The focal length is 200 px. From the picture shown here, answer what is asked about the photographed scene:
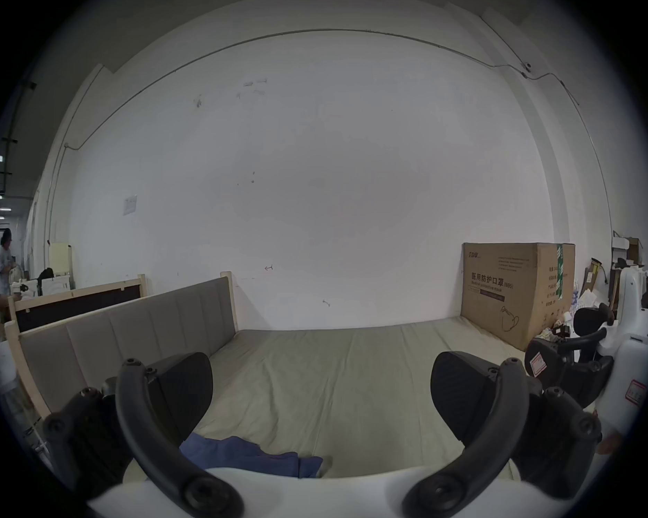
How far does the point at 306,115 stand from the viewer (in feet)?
3.560

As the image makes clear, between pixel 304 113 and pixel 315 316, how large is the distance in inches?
52.22

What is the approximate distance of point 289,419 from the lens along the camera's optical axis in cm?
43.1

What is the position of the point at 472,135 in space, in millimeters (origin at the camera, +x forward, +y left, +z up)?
(1035, -1144, 956)

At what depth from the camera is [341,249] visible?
1.121 meters

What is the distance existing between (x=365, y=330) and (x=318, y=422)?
28.03 inches

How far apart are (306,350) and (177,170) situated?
5.055 ft

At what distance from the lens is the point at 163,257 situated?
115.4 centimetres

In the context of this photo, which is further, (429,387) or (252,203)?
(252,203)

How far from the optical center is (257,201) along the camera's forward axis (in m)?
1.120

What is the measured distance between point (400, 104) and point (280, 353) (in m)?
1.742

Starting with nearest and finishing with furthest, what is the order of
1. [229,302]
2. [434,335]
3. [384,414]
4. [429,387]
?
[384,414] < [429,387] < [434,335] < [229,302]

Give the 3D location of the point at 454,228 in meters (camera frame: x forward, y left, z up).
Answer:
(1.094, -0.853, 0.203)

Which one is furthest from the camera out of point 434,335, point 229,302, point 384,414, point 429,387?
point 229,302

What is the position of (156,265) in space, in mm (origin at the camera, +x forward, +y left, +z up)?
(1159, 1298, -46)

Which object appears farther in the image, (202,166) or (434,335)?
(202,166)

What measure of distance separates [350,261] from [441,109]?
1.381m

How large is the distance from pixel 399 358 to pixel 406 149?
3.954 ft

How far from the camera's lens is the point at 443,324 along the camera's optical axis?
1.007 m

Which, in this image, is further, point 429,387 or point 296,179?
point 296,179

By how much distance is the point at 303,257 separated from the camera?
112.8cm

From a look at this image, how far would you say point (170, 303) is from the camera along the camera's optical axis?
1.926 ft

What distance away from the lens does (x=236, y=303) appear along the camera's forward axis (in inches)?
45.38
